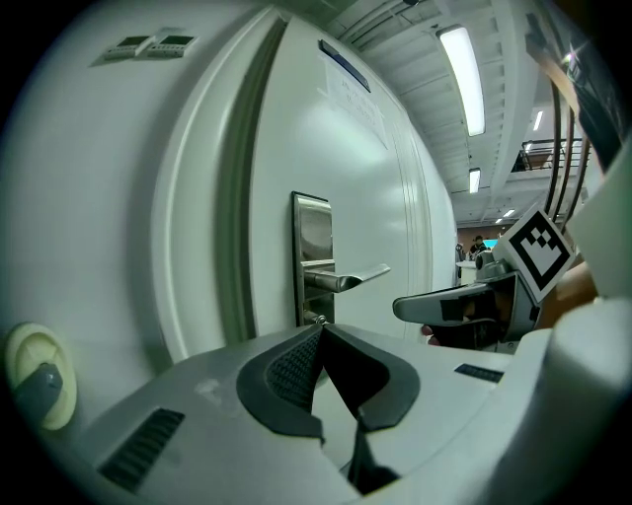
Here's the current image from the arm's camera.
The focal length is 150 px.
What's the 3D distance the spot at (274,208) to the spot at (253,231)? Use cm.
Roughly 4.0 centimetres.
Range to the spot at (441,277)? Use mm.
Roughly 1061 millimetres.
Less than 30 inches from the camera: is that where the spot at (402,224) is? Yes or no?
Yes.
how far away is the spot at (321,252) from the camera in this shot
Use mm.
Roughly 220 millimetres.
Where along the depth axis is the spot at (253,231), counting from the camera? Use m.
Roughly 0.164 metres.
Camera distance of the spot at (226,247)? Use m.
Roughly 0.156 metres.
